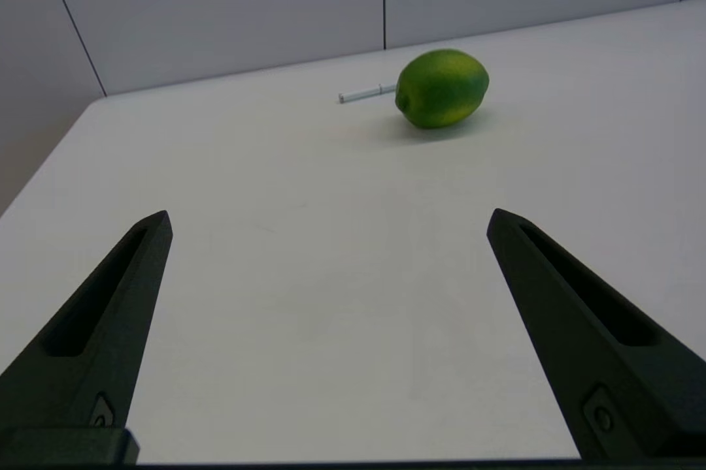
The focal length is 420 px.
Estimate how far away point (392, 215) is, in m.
0.31
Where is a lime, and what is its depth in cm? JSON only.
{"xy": [444, 79], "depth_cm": 35.2}
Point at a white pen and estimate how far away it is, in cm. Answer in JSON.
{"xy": [386, 89], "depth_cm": 47.1}
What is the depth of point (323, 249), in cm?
29.3
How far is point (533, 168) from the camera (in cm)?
32.8
